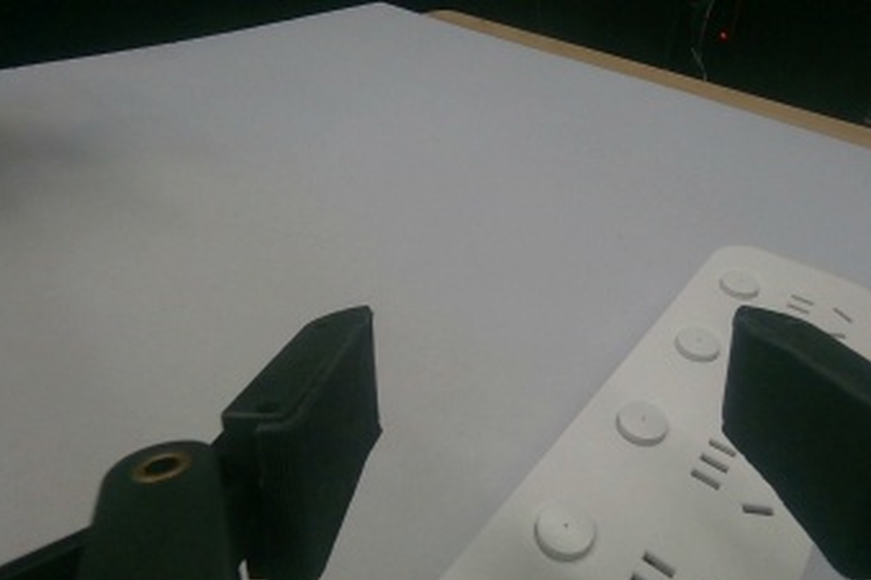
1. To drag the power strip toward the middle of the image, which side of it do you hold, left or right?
left
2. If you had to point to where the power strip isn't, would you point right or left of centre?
left
